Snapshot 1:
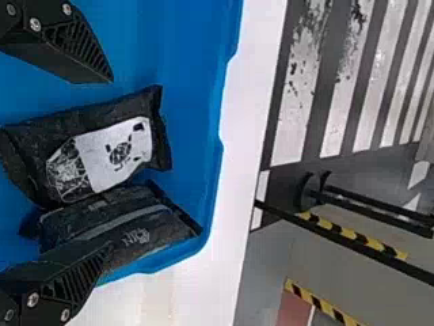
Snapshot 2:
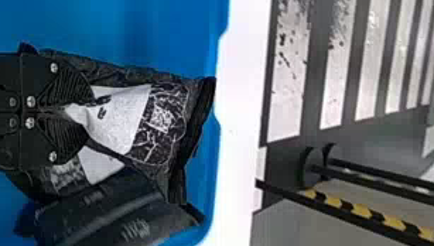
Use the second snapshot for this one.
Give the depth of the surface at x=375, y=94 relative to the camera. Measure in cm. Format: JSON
{"result_cm": 334}
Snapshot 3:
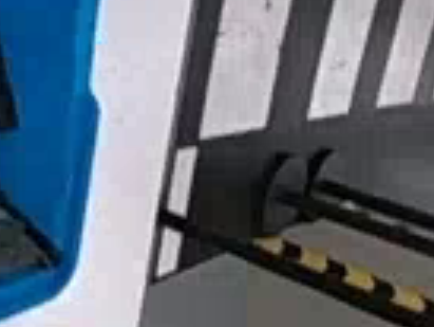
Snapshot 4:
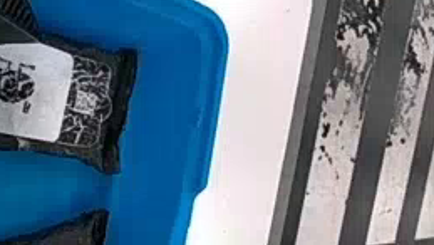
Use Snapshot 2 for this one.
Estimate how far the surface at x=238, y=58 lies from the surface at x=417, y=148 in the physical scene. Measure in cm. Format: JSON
{"result_cm": 595}
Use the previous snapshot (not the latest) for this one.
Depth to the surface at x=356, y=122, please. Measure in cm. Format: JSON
{"result_cm": 313}
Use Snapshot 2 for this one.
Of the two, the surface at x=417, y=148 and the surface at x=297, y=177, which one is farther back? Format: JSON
{"result": "surface at x=417, y=148"}
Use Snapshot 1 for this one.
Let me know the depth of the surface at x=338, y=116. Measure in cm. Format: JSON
{"result_cm": 251}
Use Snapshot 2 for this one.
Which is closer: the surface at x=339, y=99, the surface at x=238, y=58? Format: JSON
{"result": "surface at x=238, y=58"}
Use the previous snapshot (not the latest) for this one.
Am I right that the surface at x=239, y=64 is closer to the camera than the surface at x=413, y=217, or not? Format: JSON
{"result": true}
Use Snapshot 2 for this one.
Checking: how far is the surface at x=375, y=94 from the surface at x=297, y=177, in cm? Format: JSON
{"result_cm": 162}
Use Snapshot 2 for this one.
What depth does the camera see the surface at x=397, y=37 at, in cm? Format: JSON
{"result_cm": 358}
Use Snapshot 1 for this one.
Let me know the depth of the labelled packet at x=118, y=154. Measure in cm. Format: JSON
{"result_cm": 26}
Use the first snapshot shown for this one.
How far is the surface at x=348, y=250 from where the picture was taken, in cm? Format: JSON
{"result_cm": 221}
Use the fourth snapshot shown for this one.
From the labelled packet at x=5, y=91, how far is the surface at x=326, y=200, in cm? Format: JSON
{"result_cm": 192}
